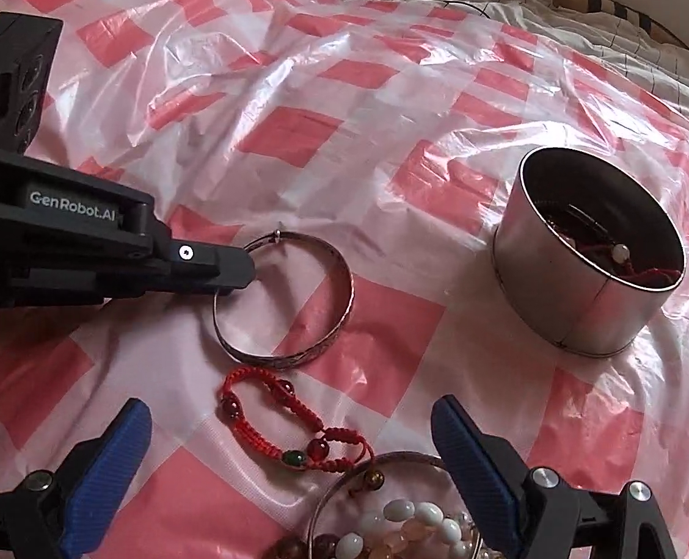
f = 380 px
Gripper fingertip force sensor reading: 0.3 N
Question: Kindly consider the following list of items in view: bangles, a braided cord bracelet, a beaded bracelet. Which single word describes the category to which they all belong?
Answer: Jewellery

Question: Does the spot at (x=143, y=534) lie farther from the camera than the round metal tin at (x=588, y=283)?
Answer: no

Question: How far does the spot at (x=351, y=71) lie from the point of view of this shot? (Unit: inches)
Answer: 11.5

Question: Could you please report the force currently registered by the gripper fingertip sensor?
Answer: The gripper fingertip sensor registers a force of 0.3 N.

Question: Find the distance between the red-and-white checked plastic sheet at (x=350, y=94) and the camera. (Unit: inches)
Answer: 10.4

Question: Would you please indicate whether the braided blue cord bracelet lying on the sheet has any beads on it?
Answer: The braided cord bracelet is red rather than blue, and it does have beads on it.

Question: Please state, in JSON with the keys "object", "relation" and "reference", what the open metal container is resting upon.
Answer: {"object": "open metal container", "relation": "on", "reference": "checked plastic sheet"}

